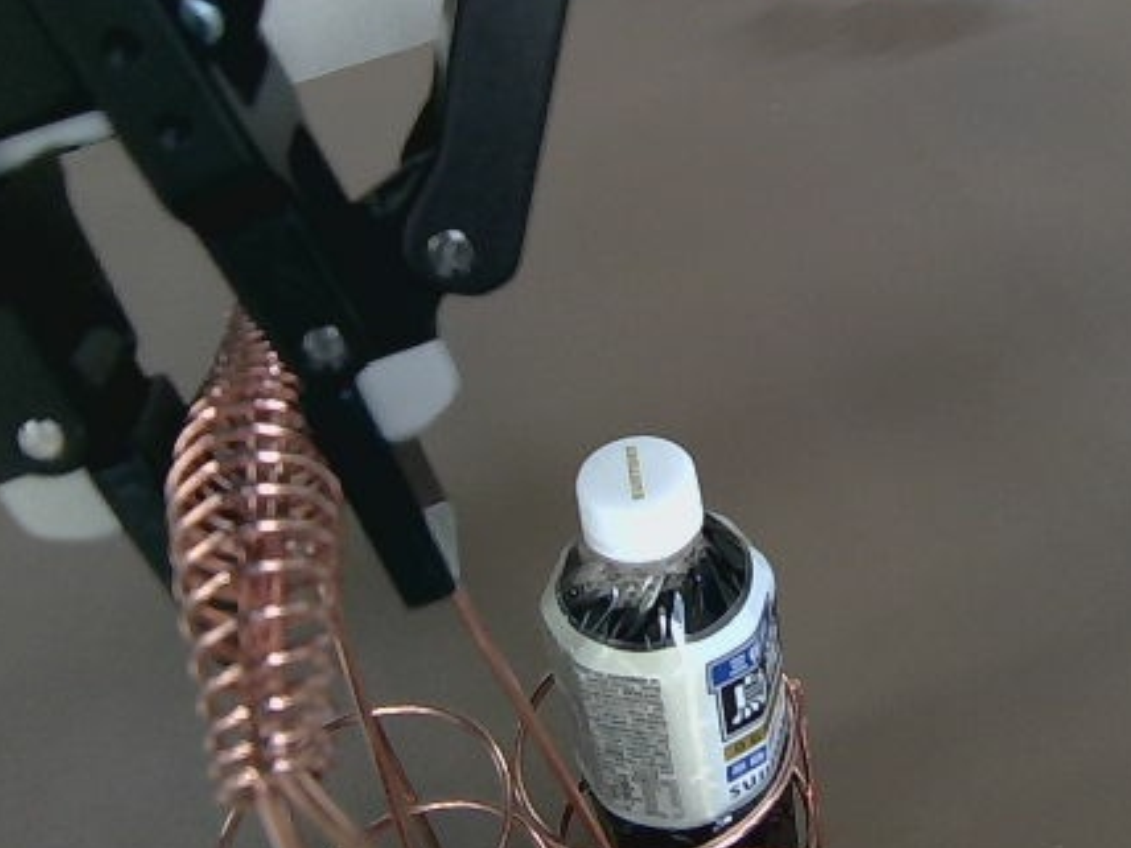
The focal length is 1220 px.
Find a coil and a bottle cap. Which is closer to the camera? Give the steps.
Coil: at (249, 490), depth ≈ 18.7 cm
Bottle cap: at (635, 484), depth ≈ 30.4 cm
Depths: 18.7 < 30.4
Closer to the camera: coil
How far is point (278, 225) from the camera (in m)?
0.170
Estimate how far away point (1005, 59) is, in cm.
94.9
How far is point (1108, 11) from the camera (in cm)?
97.7
